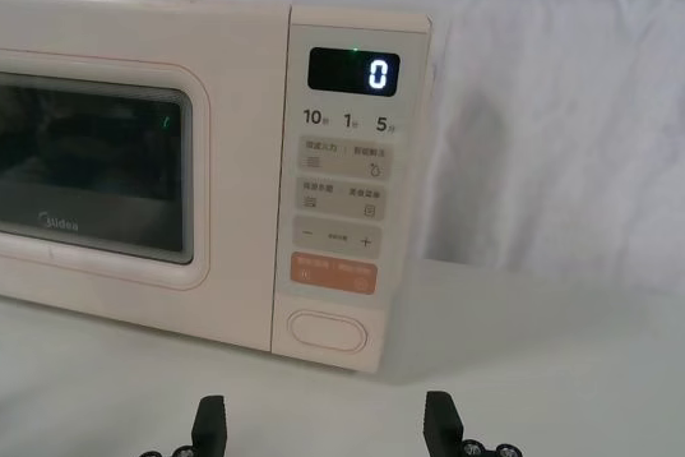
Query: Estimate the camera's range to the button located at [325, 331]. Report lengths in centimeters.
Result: About 35.8cm
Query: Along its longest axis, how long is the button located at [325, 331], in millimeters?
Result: About 56mm
